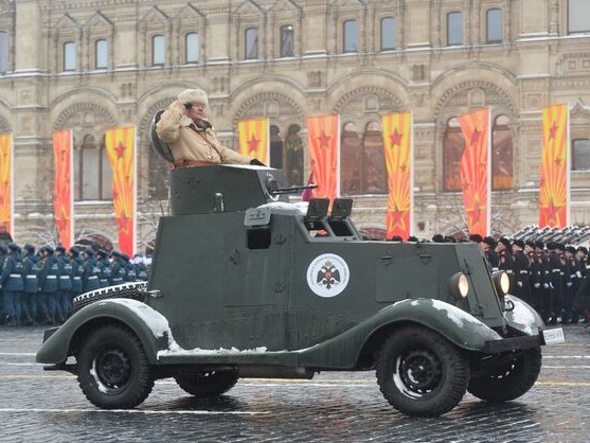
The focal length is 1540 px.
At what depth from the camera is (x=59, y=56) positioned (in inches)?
2108

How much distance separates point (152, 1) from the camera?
170 feet

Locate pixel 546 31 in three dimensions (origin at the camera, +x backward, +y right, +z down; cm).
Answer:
(-4590, 748, -567)

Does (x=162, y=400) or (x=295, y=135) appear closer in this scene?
(x=162, y=400)

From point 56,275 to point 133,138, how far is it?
11320 mm

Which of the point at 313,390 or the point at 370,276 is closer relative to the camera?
the point at 370,276

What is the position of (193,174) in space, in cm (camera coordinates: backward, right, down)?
(-1354, -90, -42)

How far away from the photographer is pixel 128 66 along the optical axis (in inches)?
2053

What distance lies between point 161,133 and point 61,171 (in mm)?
29200

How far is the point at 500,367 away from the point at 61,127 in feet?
136

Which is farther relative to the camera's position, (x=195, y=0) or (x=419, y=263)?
(x=195, y=0)

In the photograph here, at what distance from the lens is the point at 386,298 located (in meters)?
12.6

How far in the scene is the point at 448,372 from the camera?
39.5 ft

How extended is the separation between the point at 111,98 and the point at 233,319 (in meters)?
40.1

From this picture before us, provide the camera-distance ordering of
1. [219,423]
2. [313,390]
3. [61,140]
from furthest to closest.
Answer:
[61,140] → [313,390] → [219,423]

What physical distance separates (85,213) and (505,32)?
16082 millimetres

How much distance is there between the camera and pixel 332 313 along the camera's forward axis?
12.8m

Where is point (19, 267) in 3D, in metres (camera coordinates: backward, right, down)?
(-30.74, -5.52, 0.92)

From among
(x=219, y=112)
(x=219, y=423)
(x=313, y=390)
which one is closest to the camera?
(x=219, y=423)

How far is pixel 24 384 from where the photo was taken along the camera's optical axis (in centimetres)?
1616

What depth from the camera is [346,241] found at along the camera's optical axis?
12969 mm

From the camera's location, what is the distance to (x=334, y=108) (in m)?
49.2

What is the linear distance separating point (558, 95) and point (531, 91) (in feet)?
2.69
